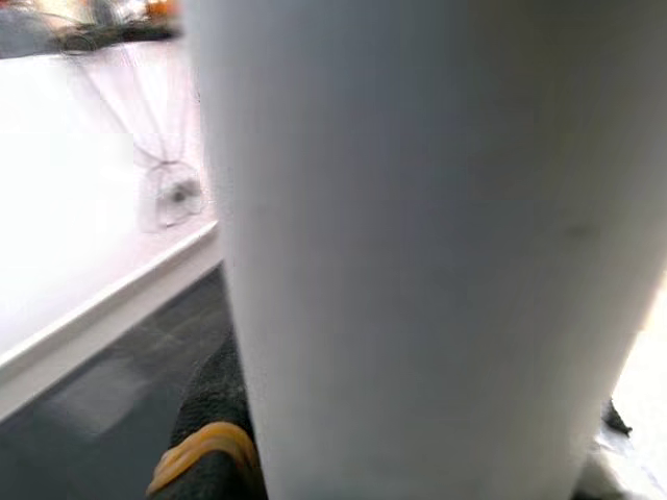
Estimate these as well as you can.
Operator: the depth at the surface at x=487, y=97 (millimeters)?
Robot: 40 millimeters
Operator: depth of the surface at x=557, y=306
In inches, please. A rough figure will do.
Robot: 2 inches
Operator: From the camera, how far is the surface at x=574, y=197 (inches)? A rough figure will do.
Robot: 2 inches
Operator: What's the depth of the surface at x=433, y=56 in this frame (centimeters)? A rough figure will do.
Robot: 4 centimeters
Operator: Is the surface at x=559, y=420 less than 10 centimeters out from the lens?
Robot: Yep
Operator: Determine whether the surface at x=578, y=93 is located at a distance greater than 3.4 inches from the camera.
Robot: Nope
